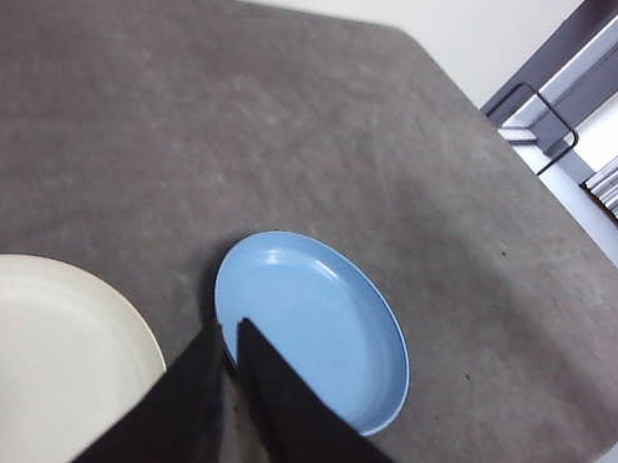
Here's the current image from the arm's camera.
- the white plate near (x=1, y=361) lateral side vs the fingertips: left
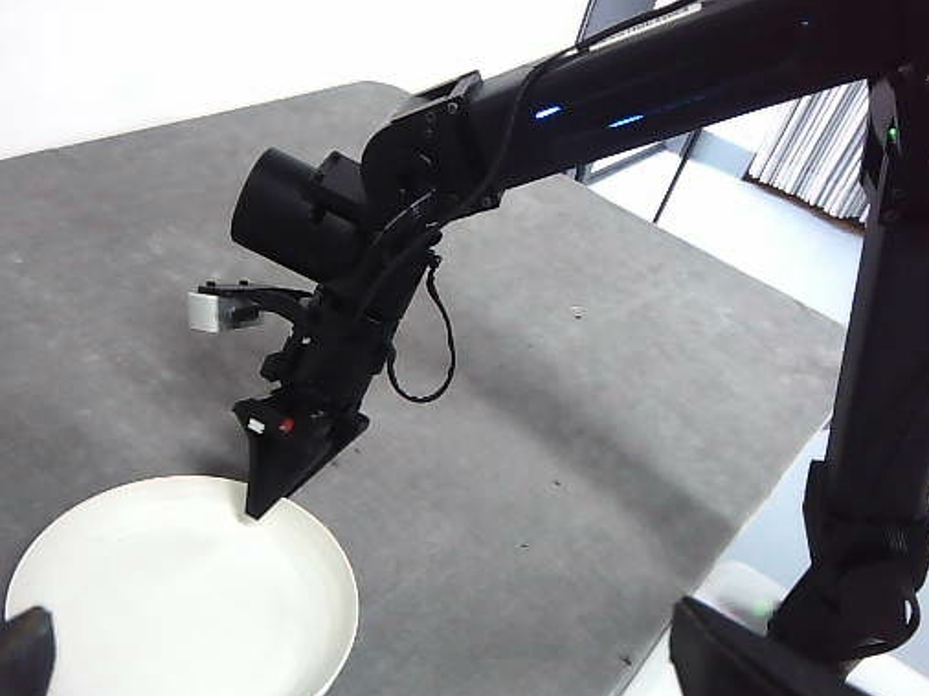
- the white plate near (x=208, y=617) lateral side vs the fingertips: left
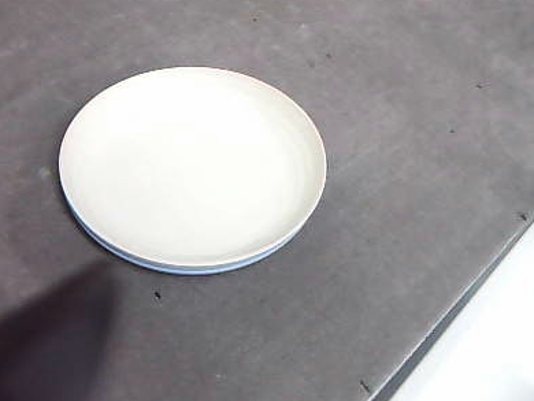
- the white plate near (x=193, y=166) lateral side vs the fingertips: left
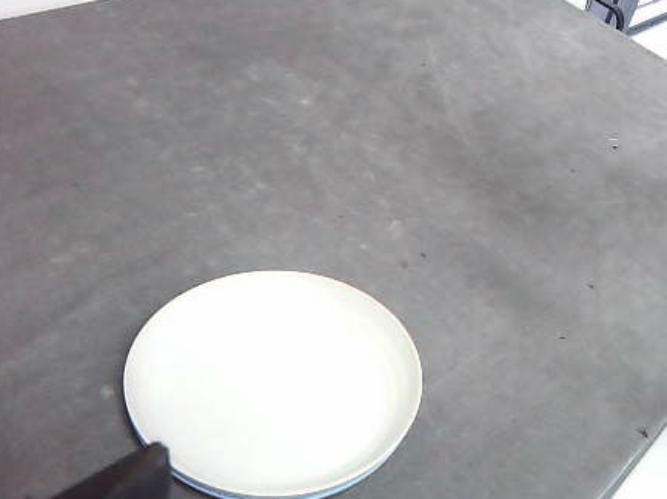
- the white plate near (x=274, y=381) lateral side vs the fingertips: left
